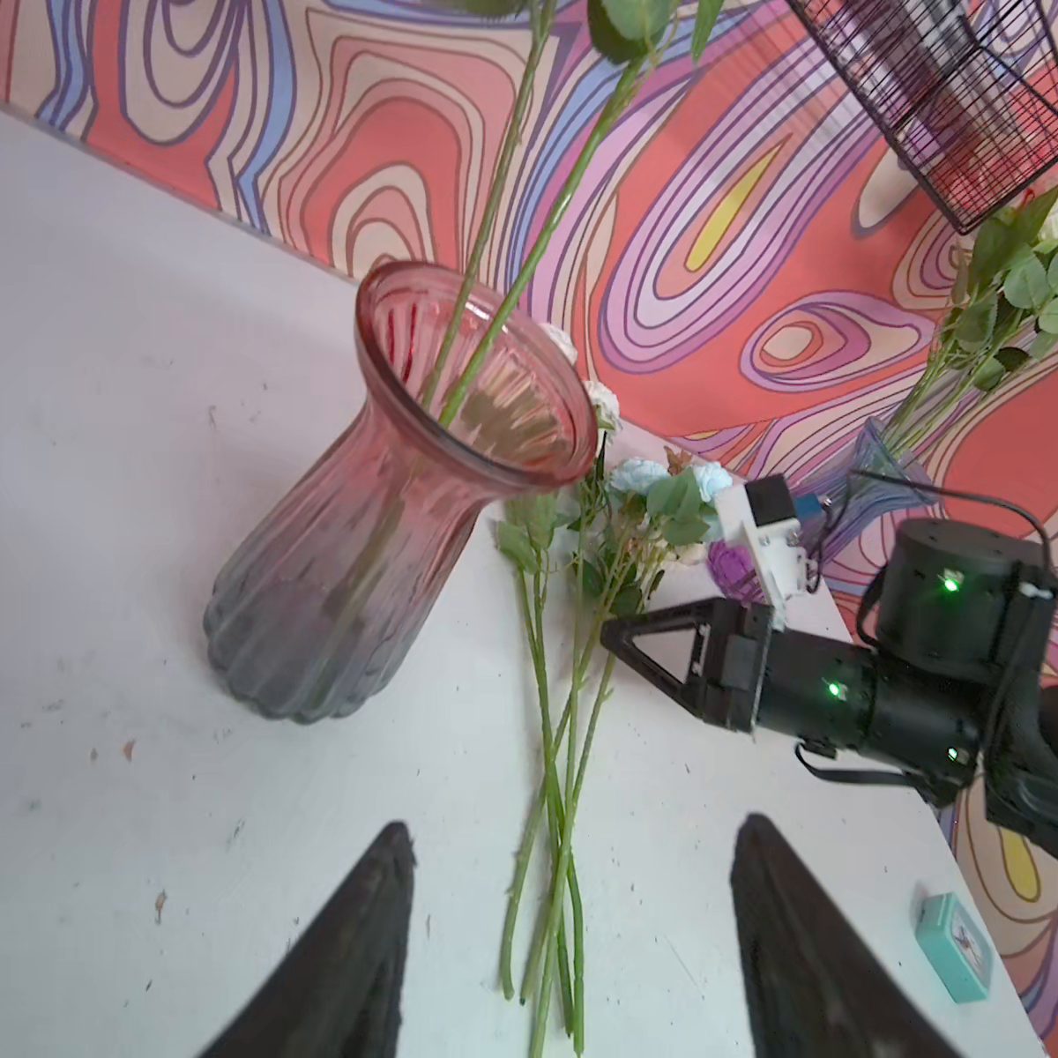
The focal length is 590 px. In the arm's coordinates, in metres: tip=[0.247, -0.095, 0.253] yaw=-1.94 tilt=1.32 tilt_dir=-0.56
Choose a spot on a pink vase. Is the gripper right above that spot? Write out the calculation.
Pink vase: at (326, 589)
Going straight down, the gripper lands at: (181, 1040)
Gap right in the image: about -0.022 m, ignoring height (the point only appears right of the landing spot because of the viewpoint)
Gap up in the image: about 0.131 m
Image right, in the arm's axes = (cos(yaw), sin(yaw)) = (cos(-1.94), sin(-1.94)) = (-0.361, -0.933)
Image up, in the arm's axes = (-sin(yaw), cos(yaw)) = (0.933, -0.361)
Move = gap right * image right + gap up * image up = -0.022 * (-0.361, -0.933) + 0.131 * (0.933, -0.361) = (0.130, -0.027) m
Target = tip + move = (0.247, -0.095) + (0.130, -0.027) = (0.377, -0.122) m
Distance to move = sqrt(0.130^2 + (-0.027)^2) = 0.133 m
Lined up (within 0.02 m)? 0.133 >= 0.02, so no
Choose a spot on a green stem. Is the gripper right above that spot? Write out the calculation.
Green stem: at (496, 324)
Going straight down, the gripper lands at: (181, 1040)
Gap right in the image: about -0.012 m, ignoring height (the point only appears right of the landing spot because of the viewpoint)
Gap up in the image: about 0.193 m
Image right, in the arm's axes = (cos(yaw), sin(yaw)) = (cos(-1.94), sin(-1.94)) = (-0.361, -0.933)
Image up, in the arm's axes = (-sin(yaw), cos(yaw)) = (0.933, -0.361)
Move = gap right * image right + gap up * image up = -0.012 * (-0.361, -0.933) + 0.193 * (0.933, -0.361) = (0.184, -0.058) m
Target = tip + move = (0.247, -0.095) + (0.184, -0.058) = (0.431, -0.153) m
Distance to move = sqrt(0.184^2 + (-0.058)^2) = 0.193 m
Lined up (within 0.02 m)? 0.193 >= 0.02, so no
